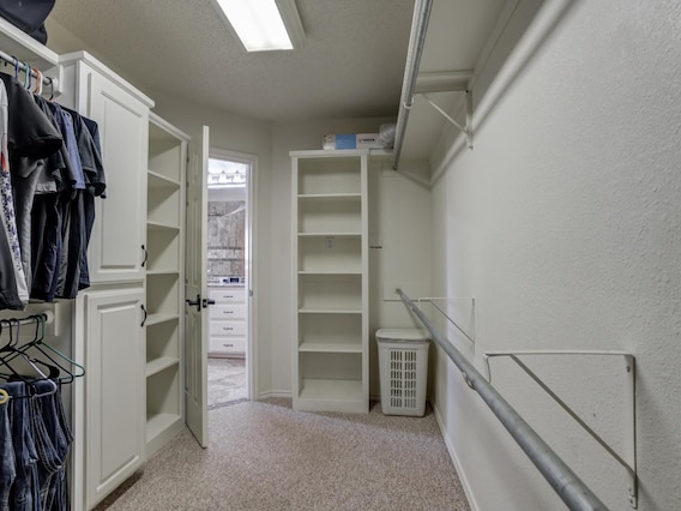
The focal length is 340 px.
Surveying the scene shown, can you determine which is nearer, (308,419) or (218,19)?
(218,19)

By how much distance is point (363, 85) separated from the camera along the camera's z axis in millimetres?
2653

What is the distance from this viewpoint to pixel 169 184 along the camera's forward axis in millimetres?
2401

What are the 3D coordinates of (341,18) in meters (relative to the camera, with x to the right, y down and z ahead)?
(0.00, -1.35, 1.93)

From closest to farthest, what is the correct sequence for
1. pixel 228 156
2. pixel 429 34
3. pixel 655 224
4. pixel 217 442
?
pixel 655 224
pixel 429 34
pixel 217 442
pixel 228 156

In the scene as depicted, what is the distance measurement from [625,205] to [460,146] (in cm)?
134

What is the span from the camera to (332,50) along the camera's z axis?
2.22 m

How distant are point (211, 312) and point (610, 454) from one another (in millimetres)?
4609

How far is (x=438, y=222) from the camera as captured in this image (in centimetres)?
269

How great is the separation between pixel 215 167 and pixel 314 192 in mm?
2573

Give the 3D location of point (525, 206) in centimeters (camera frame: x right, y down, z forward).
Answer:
(58, -15, 107)

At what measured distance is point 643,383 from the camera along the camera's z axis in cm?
60

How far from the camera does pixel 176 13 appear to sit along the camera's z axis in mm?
1874

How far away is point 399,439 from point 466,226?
1548 millimetres

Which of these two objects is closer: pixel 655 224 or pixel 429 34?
pixel 655 224

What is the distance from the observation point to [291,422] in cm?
259

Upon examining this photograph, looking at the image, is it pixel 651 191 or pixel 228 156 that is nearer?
pixel 651 191

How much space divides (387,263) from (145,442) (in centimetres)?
220

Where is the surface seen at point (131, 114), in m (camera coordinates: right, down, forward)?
(-1.12, -0.75, 1.79)

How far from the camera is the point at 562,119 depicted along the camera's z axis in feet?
2.79

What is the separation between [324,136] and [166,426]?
2.59 metres

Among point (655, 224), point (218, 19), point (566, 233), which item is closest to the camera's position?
point (655, 224)

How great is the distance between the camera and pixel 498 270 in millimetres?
1318
